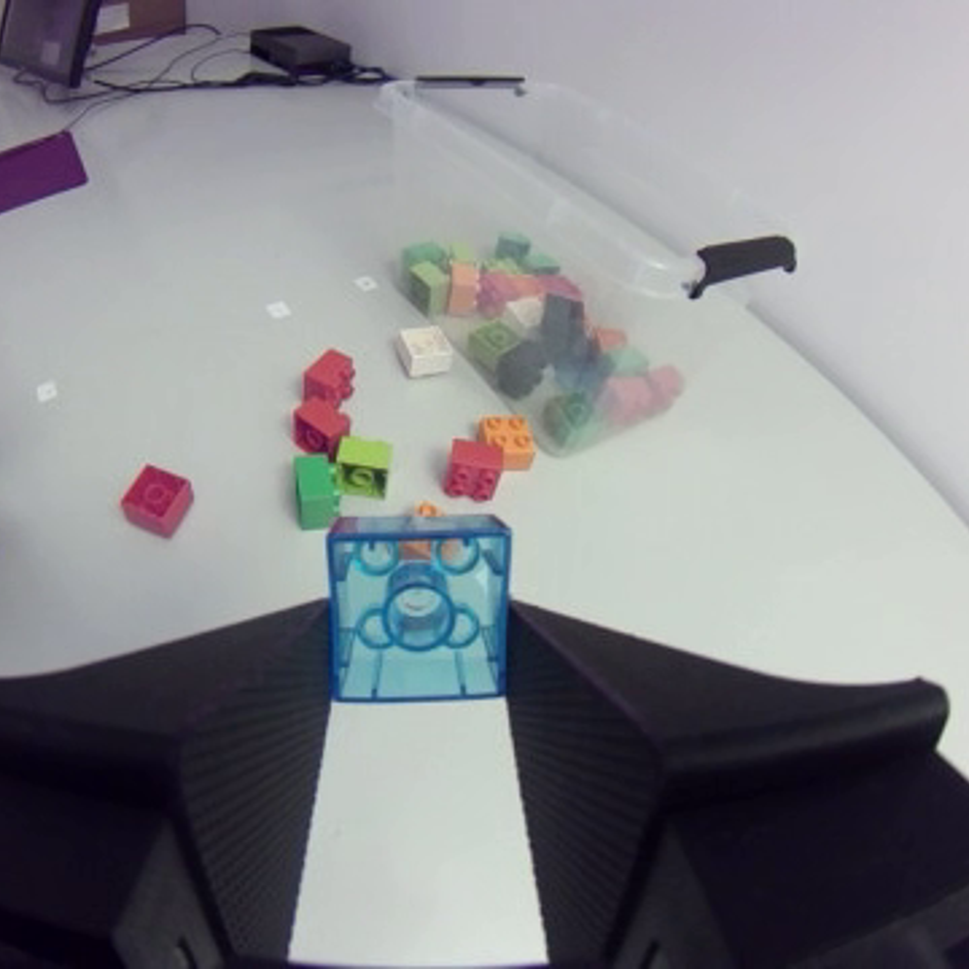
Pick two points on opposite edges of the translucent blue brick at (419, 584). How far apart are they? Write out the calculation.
Physical span ≈ 3.2 cm
Edge pixels: (417, 517), (423, 700)
Span in the image = √((423 − 417)² + (700 − 517)²) = 183 px
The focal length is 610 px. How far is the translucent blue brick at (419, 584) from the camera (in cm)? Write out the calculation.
Distance from the camera = focal length × physical span ÷ span in the image = 610 × 3.2 ÷ 183 = 10.7 cm
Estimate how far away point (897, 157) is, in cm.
39.9
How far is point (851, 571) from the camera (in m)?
0.385
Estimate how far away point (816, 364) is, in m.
0.567
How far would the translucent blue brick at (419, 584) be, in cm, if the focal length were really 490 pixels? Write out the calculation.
Distance from the camera = focal length × physical span ÷ span in the image = 490 × 3.2 ÷ 183 = 8.6 cm
